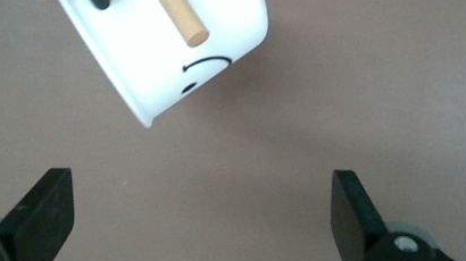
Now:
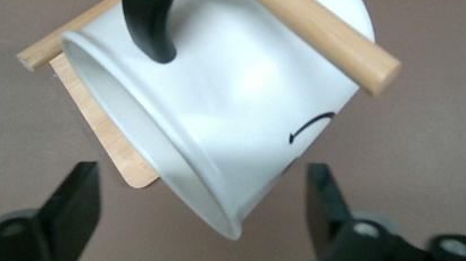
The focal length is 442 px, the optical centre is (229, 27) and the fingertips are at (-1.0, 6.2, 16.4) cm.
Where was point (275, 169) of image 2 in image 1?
[173, 86]
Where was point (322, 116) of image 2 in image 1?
[214, 57]
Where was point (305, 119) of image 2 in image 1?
[195, 58]
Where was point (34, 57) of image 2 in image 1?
out of view
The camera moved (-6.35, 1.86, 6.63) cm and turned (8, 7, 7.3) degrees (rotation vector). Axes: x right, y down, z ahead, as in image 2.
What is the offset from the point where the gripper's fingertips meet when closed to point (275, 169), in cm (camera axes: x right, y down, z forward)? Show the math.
In image 1: (173, 86)
Lens distortion: small
Without the rotation = (173, 86) rotated by (-8, -7, -7.3) degrees = (127, 163)
Parallax in x = 127 - 275 = -148 px
Pixels from centre = 127 - 229 = -102 px
Depth = (focal length * move right - pixels from centre * move ahead) / parallax = (442 * (-6.35) - (-102) * 6.63) / (-148) = (-2806.7 - (-676.26)) / (-148) = -2130.44 / (-148) = 14.4 cm
Right of the camera = (x - centre x) * depth / focal length = (275 - 229) * 14.4 / 442 = 1.5 cm
Down from the camera = (y - centre y) * depth / focal length = (169 - 27) * 14.4 / 442 = 4.6 cm
From the fingertips = (right, down, depth) - fingertips = (1.5, 4.6, 14.4) - (-1.0, 6.2, 16.4) = (2.5, -1.6, -2.0) cm
If I closed now, would that point be between the fingertips? maybe
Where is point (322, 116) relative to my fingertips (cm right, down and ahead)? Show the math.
In image 1: (214, 57)
Lens distortion: small
Without the rotation = (214, 57) rotated by (-8, -7, -7.3) degrees = (167, 126)
Parallax in x = 167 - 322 = -155 px
Pixels from centre = 167 - 229 = -62 px
Depth = (focal length * move right - pixels from centre * move ahead) / parallax = (442 * (-6.35) - (-62) * 6.63) / (-155) = (-2806.7 - (-411.06)) / (-155) = -2395.64 / (-155) = 15.5 cm
Right of the camera = (x - centre x) * depth / focal length = (322 - 229) * 15.5 / 442 = 3.3 cm
Down from the camera = (y - centre y) * depth / focal length = (116 - 27) * 15.5 / 442 = 3.1 cm
From the fingertips = (right, down, depth) - fingertips = (3.3, 3.1, 15.5) - (-1.0, 6.2, 16.4) = (4.3, -3.1, -0.9) cm
If I closed now, would that point be between the fingertips? no
